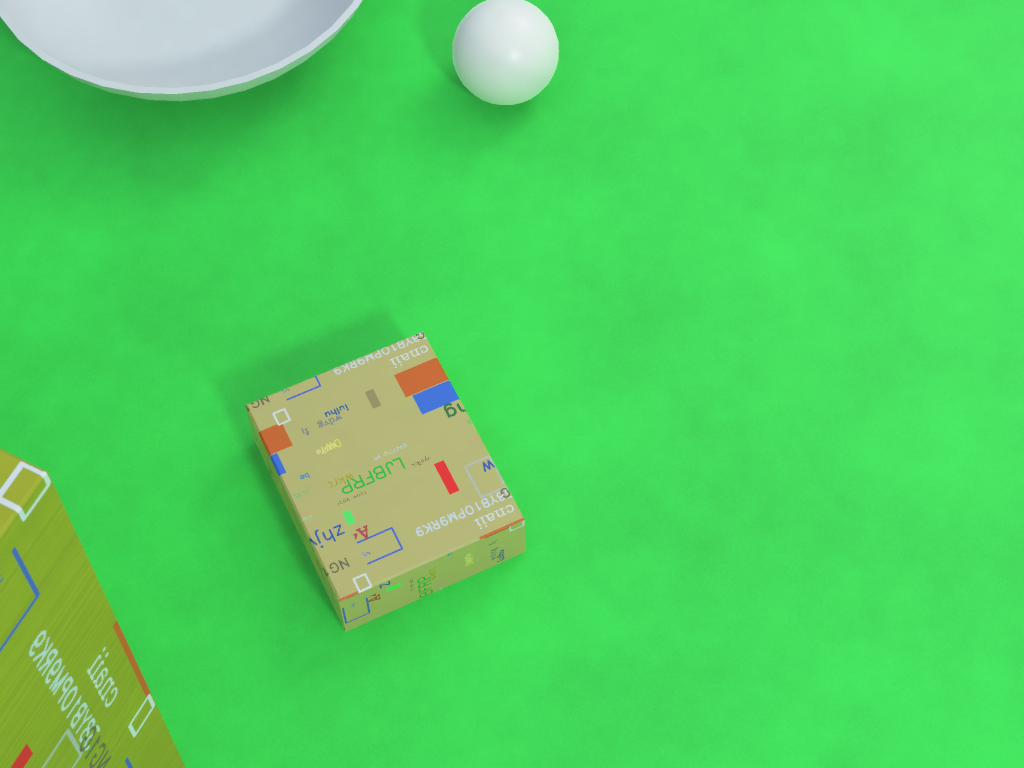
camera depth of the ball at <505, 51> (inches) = 31.0
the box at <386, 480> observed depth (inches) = 27.8
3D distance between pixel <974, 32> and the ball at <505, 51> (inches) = 7.9
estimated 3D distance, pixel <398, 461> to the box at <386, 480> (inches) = 0.3
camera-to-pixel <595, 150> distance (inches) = 31.9
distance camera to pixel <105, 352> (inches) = 30.2
